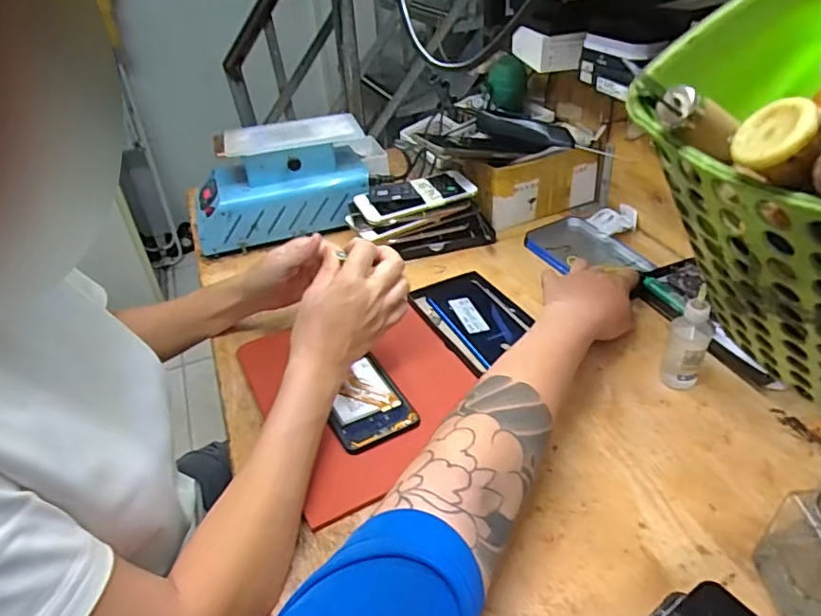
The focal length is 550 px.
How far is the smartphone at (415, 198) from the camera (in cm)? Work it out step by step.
Edge pixels: (359, 213), (467, 179)
Actual span across the view ≈ 15.2 cm
Span in the image = √((467 - 359)² + (213 - 179)²) = 113 px
Depth = focal length · actual span / span in the image = 550 · 15.2 / 113 = 74.0 cm
